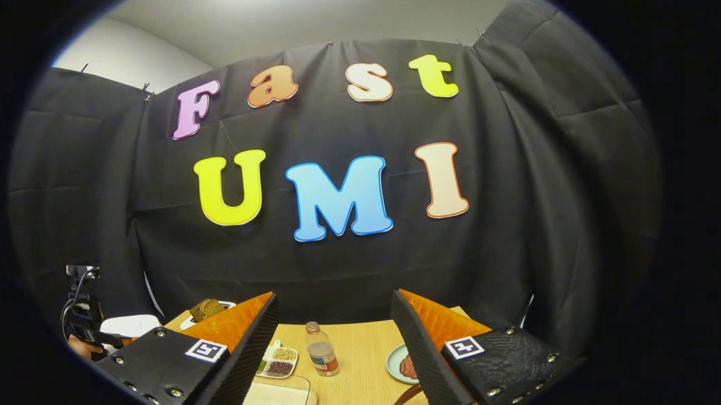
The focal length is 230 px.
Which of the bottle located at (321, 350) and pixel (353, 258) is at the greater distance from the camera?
Pixel (353, 258).
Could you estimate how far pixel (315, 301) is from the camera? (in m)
0.787 meters.
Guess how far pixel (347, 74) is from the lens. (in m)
0.860 meters.
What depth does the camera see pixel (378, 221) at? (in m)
0.807 meters.
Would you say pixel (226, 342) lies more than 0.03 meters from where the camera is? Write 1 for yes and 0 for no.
1
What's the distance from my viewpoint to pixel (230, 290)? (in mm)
763 millimeters.
